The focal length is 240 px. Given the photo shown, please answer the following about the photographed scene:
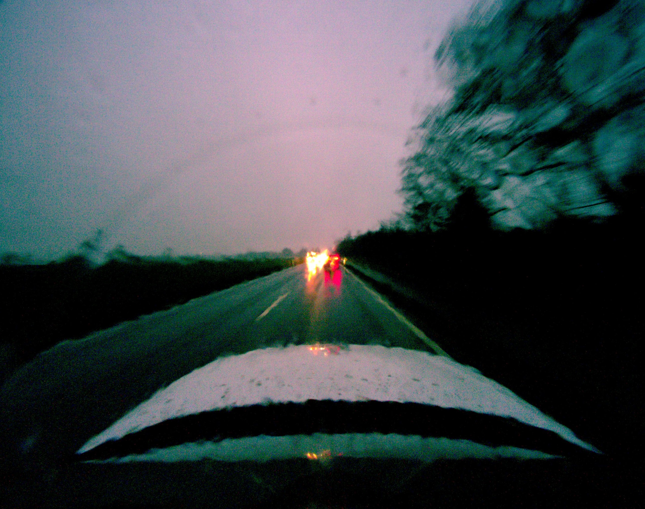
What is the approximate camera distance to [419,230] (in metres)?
24.9

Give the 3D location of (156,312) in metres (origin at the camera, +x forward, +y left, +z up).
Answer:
(7.91, 5.59, -1.92)

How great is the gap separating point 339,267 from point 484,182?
711 inches

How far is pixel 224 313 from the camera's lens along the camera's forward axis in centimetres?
654

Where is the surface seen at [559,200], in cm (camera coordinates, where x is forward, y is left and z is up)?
(935, -901, 201)

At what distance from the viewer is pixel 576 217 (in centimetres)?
1112

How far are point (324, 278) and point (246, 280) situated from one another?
9.48 meters

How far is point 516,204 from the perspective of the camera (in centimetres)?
1046

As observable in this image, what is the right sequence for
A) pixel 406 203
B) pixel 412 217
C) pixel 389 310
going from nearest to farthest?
pixel 389 310
pixel 406 203
pixel 412 217

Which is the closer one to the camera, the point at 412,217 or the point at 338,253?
the point at 338,253

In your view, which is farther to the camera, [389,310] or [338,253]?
[338,253]

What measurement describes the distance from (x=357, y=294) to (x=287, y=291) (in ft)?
9.63

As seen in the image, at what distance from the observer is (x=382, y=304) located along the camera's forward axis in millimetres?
7129

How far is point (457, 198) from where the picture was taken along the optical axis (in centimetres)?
1105

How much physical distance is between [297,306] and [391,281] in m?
8.76

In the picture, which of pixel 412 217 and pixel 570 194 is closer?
pixel 570 194

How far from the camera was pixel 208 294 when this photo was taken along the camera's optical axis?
1140 cm

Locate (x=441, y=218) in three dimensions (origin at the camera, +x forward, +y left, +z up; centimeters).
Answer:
(1363, -647, 193)

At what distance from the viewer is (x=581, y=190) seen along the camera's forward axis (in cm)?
1203

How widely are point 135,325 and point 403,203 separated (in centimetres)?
1360

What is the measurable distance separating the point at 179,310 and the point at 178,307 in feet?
1.59

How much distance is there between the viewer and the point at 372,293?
9.32m

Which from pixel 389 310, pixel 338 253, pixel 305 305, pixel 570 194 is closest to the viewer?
pixel 389 310
